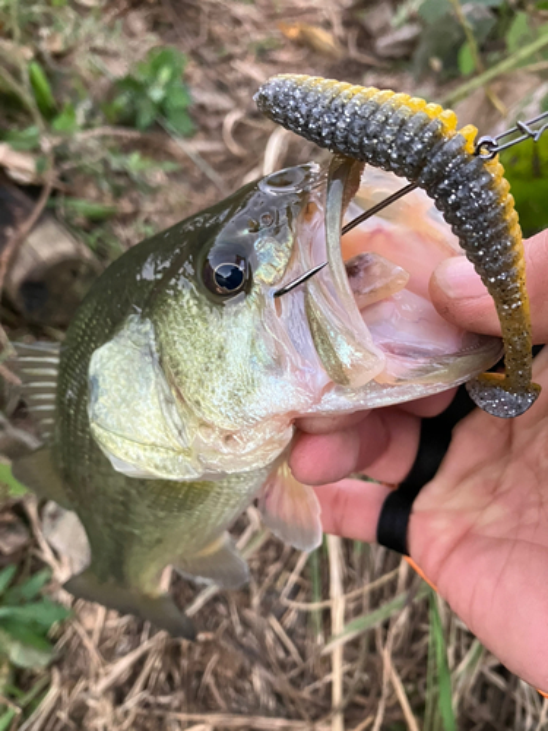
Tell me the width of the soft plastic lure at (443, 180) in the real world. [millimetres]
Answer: About 16 mm across.
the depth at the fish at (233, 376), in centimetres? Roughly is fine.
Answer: Roughly 25 cm from the viewpoint.
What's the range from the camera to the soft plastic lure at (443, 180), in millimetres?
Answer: Depth: 177 mm.
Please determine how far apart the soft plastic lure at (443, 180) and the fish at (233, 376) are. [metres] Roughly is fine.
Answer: I'd say 0.10 m.
